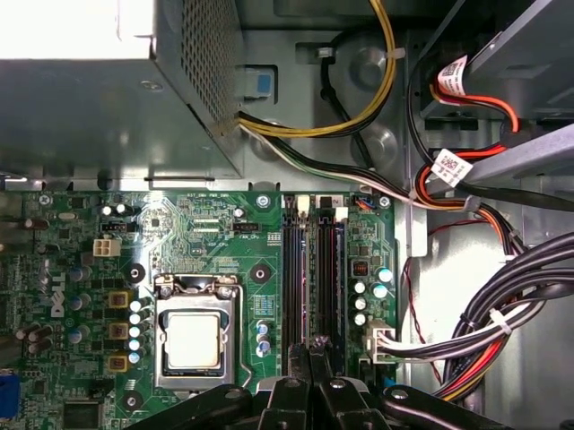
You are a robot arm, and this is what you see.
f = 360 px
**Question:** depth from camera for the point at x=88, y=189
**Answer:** 220 millimeters.

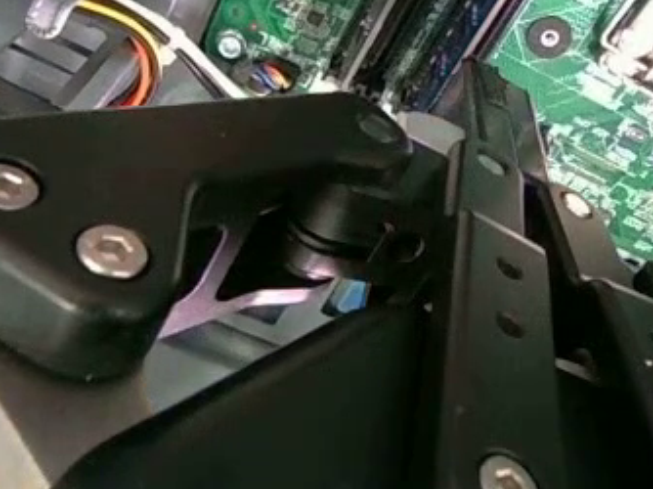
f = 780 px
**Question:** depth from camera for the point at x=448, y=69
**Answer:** 191 millimeters.

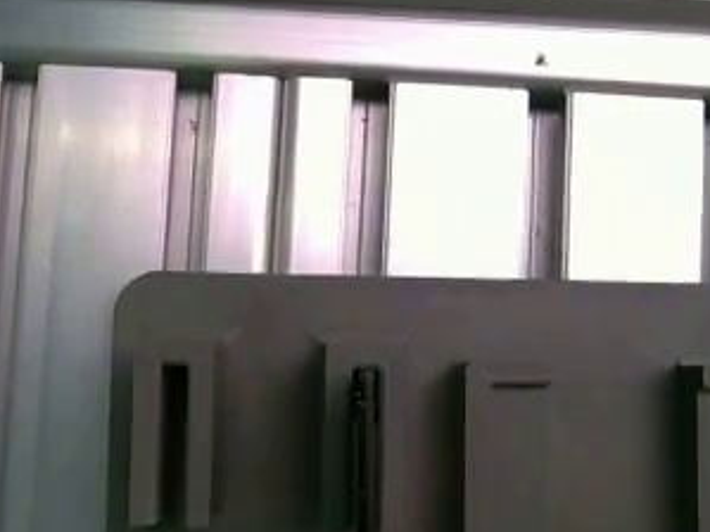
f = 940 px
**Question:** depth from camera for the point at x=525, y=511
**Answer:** 191 millimeters.

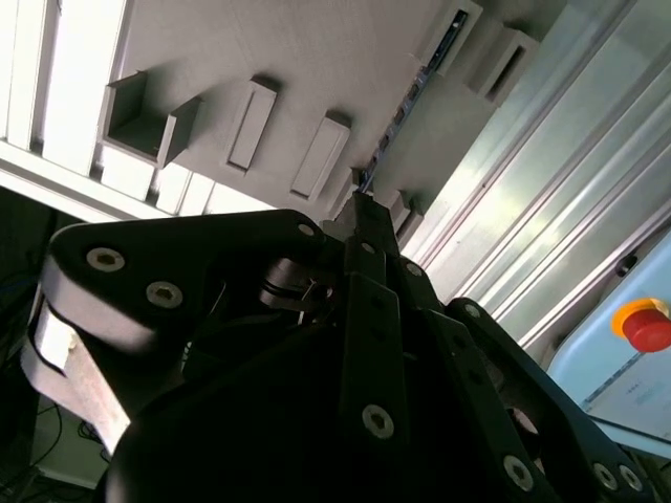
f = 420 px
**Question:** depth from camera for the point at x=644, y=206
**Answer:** 281 millimeters.

